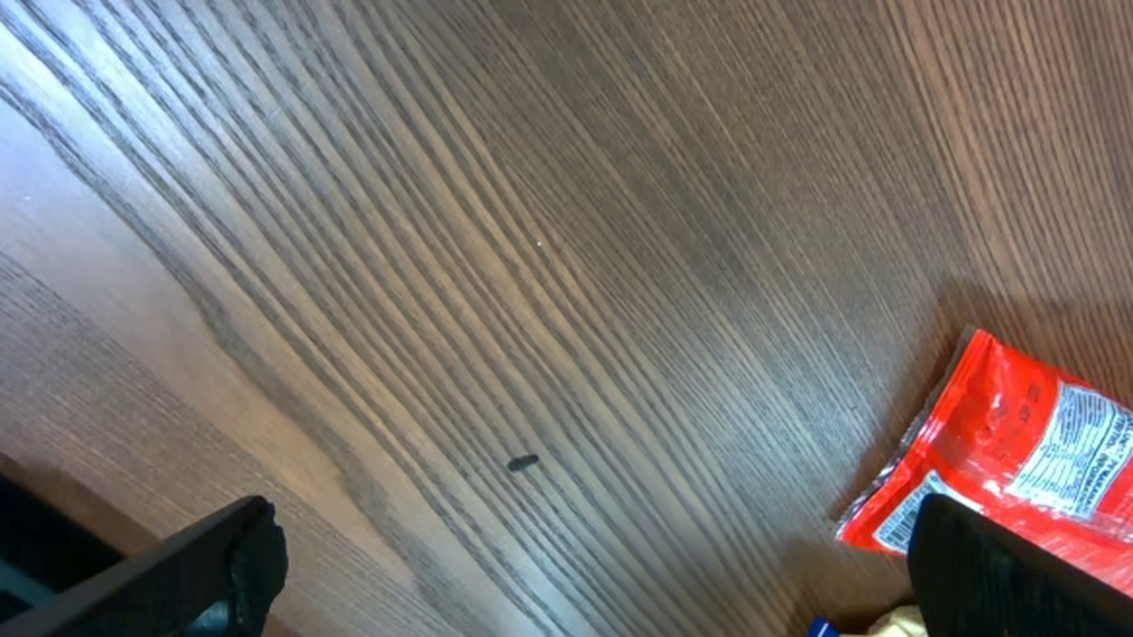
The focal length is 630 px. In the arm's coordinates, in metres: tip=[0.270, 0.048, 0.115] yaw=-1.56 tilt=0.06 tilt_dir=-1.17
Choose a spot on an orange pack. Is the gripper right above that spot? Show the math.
Orange pack: at (1025, 442)
Spot straight below the gripper: (576, 247)
Gap right in the image ≈ 0.171 m
Gap up in the image ≈ -0.076 m
Image right, in the arm's axes = (cos(yaw), sin(yaw)) = (cos(-1.56), sin(-1.56)) = (0.011, -1.000)
Image up, in the arm's axes = (-sin(yaw), cos(yaw)) = (1.000, 0.011)
Move = gap right * image right + gap up * image up = 0.171 * (0.011, -1.000) + (-0.076) * (1.000, 0.011) = (-0.074, -0.172) m
New position = tip + move = (0.270, 0.048) + (-0.074, -0.172) = (0.196, -0.124) m
Length of the move = sqrt((-0.074)^2 + (-0.172)^2) = 0.187 m
Lined up (within 0.02 m)? 0.187 >= 0.02, so no
